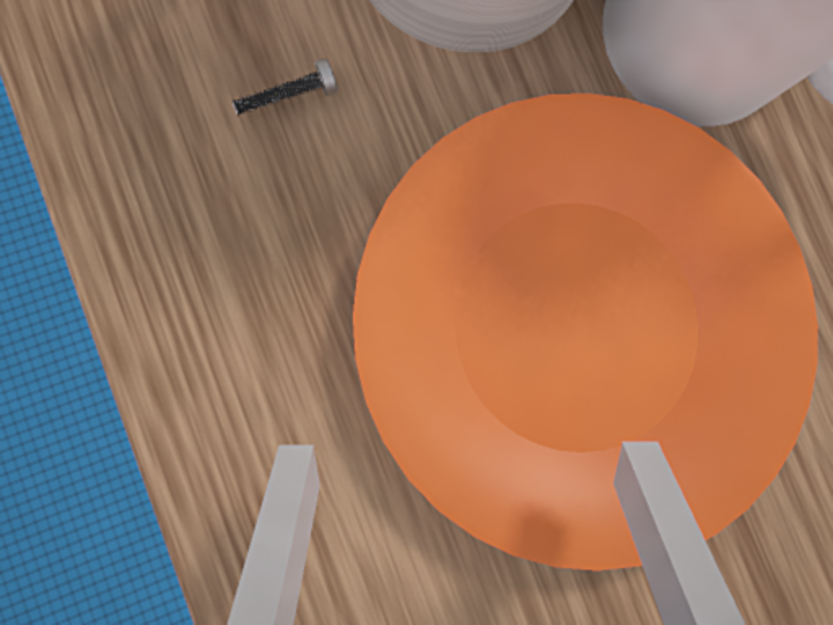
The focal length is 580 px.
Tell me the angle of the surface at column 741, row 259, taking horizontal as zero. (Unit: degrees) 20°
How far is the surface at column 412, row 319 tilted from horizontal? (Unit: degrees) 19°
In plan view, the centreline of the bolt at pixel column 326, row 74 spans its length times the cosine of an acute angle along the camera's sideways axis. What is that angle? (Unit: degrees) 22°
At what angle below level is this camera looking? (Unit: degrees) 82°
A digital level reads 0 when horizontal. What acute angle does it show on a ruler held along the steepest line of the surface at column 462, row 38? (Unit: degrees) 85°
